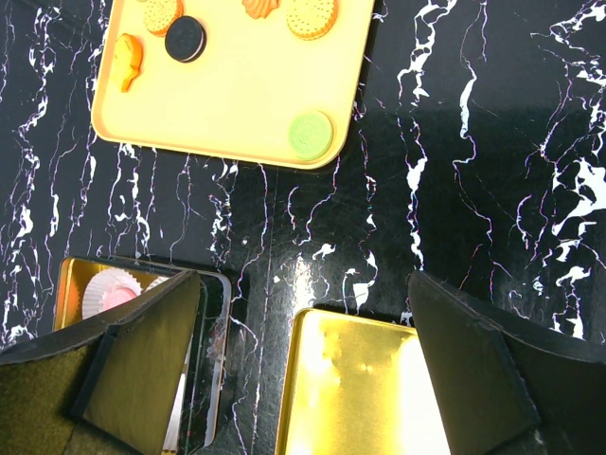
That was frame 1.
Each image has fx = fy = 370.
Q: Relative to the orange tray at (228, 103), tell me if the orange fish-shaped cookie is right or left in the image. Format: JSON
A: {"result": "left"}
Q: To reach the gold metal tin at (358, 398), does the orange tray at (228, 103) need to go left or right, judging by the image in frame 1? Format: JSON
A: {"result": "right"}
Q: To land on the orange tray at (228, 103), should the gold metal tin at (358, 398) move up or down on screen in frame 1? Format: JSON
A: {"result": "up"}
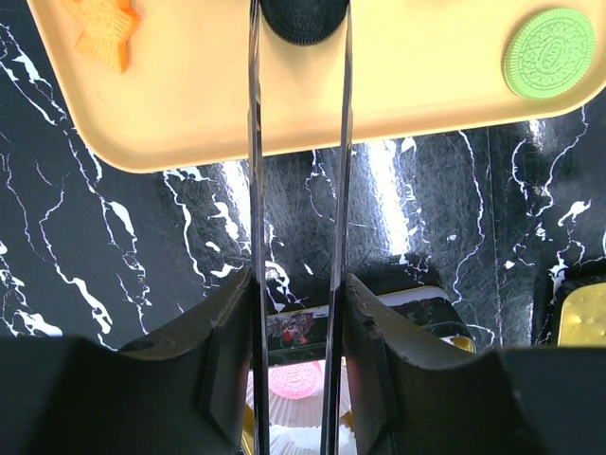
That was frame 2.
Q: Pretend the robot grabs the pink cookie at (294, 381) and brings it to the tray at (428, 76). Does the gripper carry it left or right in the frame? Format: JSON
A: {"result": "right"}
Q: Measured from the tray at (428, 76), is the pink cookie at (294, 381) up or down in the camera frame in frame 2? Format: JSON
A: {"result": "down"}
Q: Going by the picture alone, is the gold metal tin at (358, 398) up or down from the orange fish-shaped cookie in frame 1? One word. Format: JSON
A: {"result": "down"}
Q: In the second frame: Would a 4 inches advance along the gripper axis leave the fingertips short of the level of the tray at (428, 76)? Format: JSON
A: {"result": true}
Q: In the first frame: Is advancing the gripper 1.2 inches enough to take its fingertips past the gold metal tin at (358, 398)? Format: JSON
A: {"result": true}
